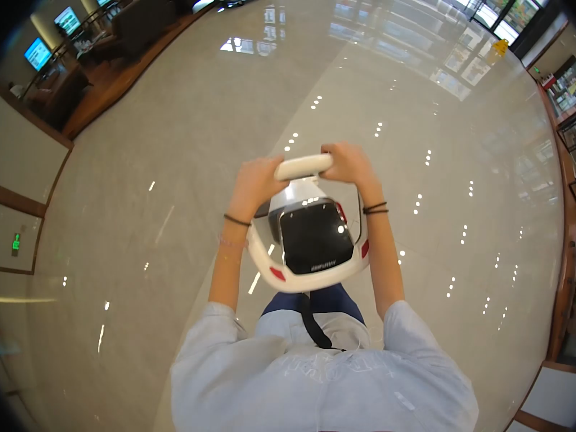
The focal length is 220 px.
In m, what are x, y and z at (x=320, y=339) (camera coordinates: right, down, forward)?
(0.072, 0.281, 0.444)

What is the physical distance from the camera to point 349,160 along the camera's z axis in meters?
0.382

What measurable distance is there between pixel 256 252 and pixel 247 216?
0.243 feet

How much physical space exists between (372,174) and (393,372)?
0.324 metres

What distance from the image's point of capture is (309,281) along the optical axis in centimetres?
41.0

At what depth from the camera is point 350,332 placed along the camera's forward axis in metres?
0.492

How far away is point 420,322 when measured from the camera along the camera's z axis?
277 millimetres

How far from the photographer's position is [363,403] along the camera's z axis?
16.8cm

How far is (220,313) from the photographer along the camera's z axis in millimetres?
345

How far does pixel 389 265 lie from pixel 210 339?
0.329 meters

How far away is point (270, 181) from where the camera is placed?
0.392 meters

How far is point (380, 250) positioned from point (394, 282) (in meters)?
0.066

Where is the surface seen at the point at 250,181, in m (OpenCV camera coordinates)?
(-0.065, -0.061, 0.384)

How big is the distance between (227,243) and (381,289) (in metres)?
0.287

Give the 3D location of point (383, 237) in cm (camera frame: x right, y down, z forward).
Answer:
(17.2, 3.9, 37.1)

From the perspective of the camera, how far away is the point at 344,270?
1.361 ft

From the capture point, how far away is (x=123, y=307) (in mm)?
1333

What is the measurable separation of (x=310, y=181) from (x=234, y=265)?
0.364m
